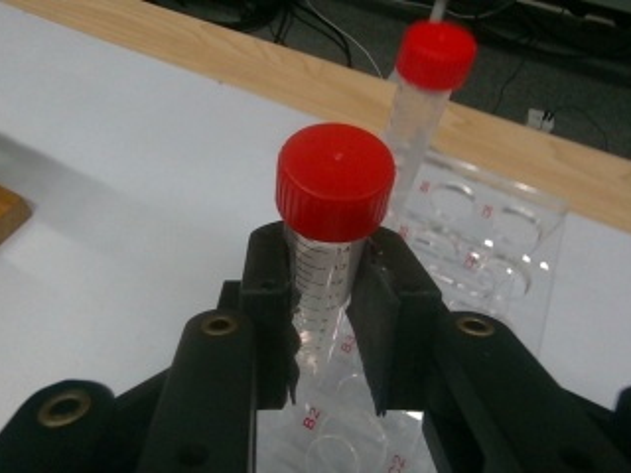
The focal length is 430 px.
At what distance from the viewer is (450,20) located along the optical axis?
162.5 centimetres

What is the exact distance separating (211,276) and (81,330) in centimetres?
6.5

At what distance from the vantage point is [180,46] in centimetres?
36.9

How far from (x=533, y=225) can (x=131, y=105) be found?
0.843 ft

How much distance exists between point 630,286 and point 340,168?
243mm

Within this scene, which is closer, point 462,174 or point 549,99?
point 462,174

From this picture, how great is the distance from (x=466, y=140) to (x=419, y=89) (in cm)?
21.4

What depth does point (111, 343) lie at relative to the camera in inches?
7.45

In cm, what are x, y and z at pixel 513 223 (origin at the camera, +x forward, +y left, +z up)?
(16.2, -7.2, 0.5)

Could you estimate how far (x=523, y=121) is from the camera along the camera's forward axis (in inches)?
52.58

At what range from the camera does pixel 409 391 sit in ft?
0.262

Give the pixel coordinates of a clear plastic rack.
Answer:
[495, 259]

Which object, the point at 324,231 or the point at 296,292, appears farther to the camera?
the point at 296,292

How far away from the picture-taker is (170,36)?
0.378 meters

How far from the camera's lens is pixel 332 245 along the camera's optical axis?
7.2 centimetres

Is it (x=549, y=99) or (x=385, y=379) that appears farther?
(x=549, y=99)

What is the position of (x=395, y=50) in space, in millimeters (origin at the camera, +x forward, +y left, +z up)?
(1517, -274, 650)

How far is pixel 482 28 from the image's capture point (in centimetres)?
162.2
